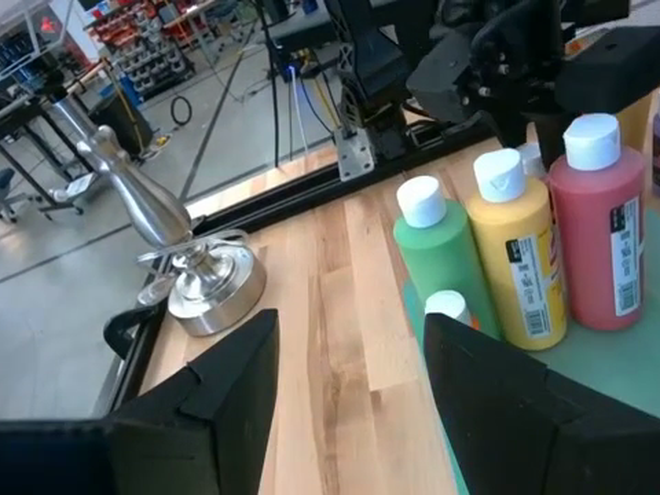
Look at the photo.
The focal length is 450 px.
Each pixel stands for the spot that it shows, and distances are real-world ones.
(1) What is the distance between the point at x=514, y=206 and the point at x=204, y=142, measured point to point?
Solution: Around 400.7cm.
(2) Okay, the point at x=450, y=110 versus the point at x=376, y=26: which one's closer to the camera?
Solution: Closer: the point at x=450, y=110
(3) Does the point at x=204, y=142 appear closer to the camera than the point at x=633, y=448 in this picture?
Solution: No
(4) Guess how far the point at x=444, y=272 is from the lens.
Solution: Maybe 29.5cm.
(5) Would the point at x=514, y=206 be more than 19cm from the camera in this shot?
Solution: Yes
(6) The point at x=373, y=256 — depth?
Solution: Somewhere near 51.4cm.
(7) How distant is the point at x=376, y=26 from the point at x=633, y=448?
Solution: I'd say 54.8cm.
